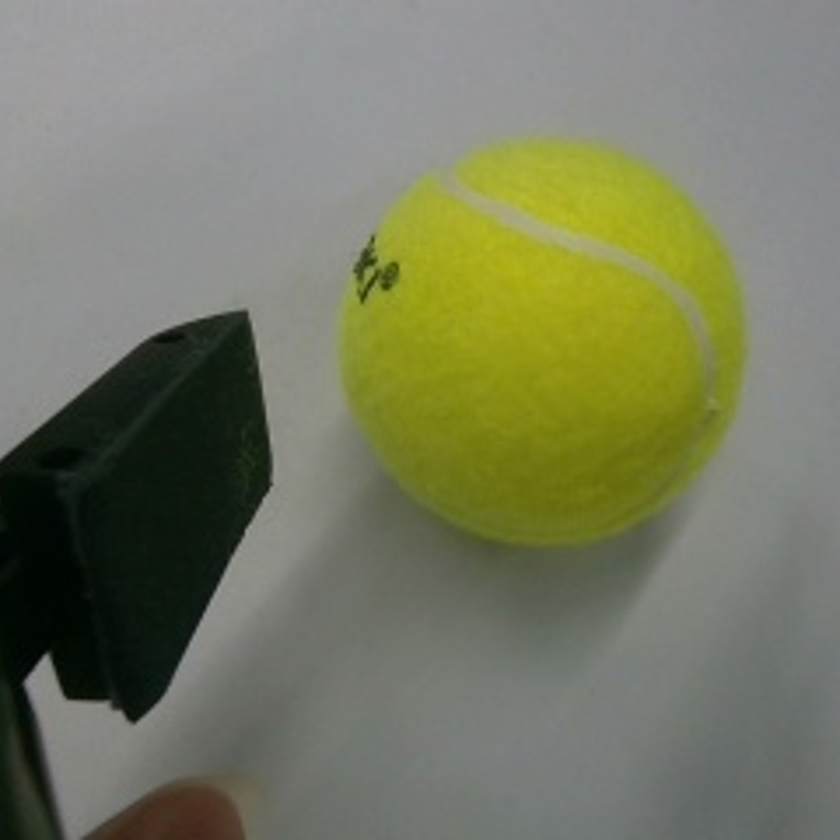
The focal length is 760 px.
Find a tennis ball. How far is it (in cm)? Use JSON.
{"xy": [544, 344], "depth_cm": 9.9}
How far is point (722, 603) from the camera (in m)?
0.151
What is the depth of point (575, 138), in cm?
19.4
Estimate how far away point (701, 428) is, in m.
0.110
